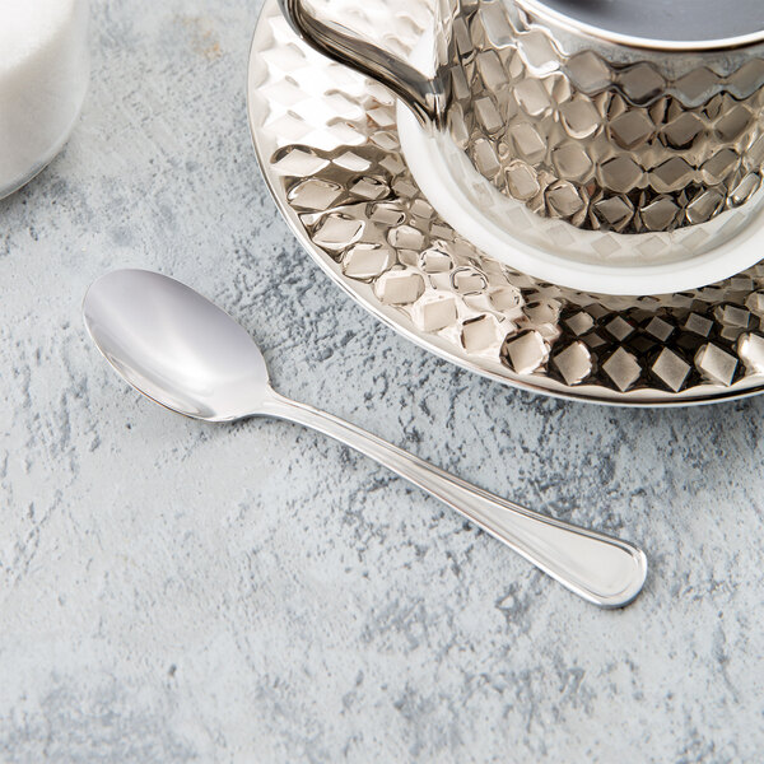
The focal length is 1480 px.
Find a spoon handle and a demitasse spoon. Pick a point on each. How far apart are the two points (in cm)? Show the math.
Spoon handle: pixel (498, 516), depth ≈ 25.8 cm
Demitasse spoon: pixel (240, 389), depth ≈ 27.1 cm
Difference across the image ≈ 5.1 cm
Depth difference = 27.1 - 25.8 = 1.3 cm
Total distance = √(difference across the image² + depth difference²) = √(5.1² + 1.3²) = 5.3 cm
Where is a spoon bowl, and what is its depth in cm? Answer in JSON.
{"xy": [176, 345], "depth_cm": 27.3}
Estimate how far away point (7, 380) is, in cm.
27.7
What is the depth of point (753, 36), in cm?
22.5
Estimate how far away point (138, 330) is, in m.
0.274
